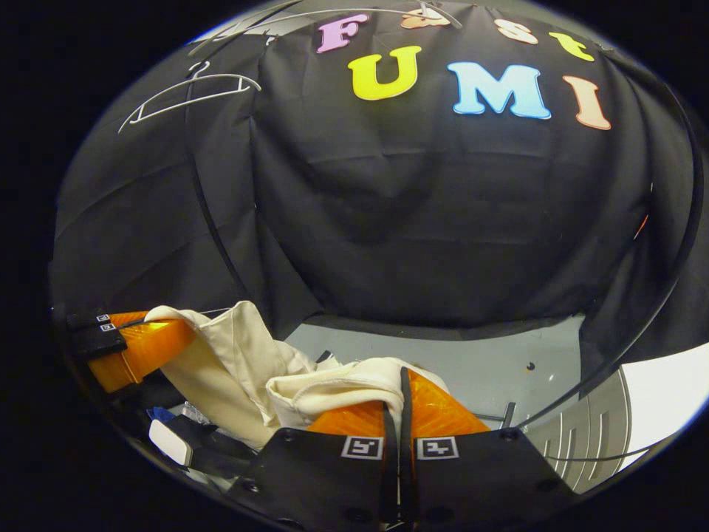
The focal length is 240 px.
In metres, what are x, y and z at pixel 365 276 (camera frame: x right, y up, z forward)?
(0.050, -0.054, 1.058)

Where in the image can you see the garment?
[238,355]

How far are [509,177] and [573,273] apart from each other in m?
0.593

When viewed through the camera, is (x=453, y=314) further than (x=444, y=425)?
Yes

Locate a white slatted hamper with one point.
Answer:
(596, 442)

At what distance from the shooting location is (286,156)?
0.853 metres

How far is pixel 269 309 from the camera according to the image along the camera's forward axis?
1.253 metres

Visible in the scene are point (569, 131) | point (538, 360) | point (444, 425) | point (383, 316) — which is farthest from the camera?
point (383, 316)

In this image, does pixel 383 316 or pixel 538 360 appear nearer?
pixel 538 360

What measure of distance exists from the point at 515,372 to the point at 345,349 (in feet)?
2.719

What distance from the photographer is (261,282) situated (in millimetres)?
1166

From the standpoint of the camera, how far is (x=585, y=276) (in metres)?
0.687

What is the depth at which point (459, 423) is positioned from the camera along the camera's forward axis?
2.88 inches

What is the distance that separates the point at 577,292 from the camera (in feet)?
2.426

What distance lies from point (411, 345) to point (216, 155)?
1.318 metres

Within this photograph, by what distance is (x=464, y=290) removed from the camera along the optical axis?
3.048 ft

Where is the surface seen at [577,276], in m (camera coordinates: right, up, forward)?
(0.980, -0.048, 0.706)

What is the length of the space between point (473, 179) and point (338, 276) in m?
0.751

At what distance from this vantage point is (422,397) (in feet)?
0.324
